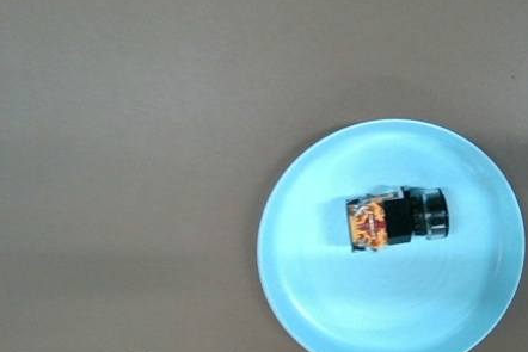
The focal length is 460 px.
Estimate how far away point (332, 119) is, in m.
0.327
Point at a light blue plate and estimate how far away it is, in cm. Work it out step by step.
Position in the image: (385, 310)
Edges: (258, 247), (523, 247)
Size in the image = 523 - 258 = 265 px
True size: about 18.6 cm
Depth = focal length * true size / size in the image = 460 * 18.6 / 265 = 32.3 cm
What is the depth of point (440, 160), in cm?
32.1
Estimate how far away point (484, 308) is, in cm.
33.8
